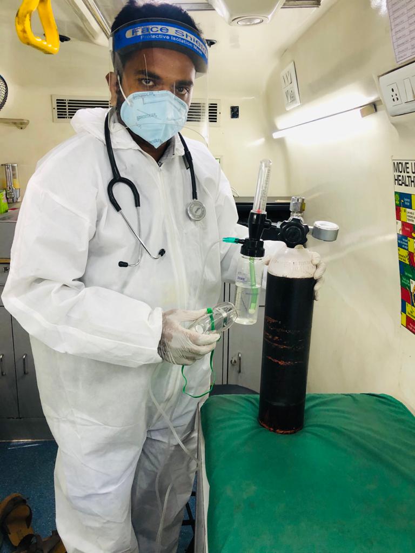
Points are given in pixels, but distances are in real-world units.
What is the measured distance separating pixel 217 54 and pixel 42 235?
5.42 ft

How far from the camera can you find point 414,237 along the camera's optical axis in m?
1.27

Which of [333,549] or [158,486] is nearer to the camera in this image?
[333,549]

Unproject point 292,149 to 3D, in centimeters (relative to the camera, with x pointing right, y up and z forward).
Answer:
(54, 80, 267)

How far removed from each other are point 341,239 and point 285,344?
1020 mm

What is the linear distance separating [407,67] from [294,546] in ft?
3.94

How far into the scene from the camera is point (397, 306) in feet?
4.69

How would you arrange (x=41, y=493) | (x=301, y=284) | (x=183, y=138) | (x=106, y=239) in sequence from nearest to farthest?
(x=301, y=284), (x=106, y=239), (x=183, y=138), (x=41, y=493)

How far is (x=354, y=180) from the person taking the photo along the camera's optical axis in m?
1.79

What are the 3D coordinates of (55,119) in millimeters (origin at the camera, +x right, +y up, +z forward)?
(-994, 1033, 2779)

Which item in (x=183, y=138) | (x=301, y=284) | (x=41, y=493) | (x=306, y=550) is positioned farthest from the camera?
(x=41, y=493)

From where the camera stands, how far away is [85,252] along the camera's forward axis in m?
1.23

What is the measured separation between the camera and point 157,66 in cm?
127

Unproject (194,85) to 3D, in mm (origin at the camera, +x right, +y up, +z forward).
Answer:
(-44, 636, 1410)

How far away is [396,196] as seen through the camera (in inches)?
55.1

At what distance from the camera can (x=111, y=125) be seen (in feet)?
4.44

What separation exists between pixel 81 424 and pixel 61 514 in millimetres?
419

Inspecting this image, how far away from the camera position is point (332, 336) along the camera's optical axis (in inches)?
85.0

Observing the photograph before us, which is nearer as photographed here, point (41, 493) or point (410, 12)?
point (410, 12)

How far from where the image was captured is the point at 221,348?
2.75 metres

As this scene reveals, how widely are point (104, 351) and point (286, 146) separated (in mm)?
2076

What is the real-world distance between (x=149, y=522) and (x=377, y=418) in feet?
3.25

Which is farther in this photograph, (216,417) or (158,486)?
(158,486)
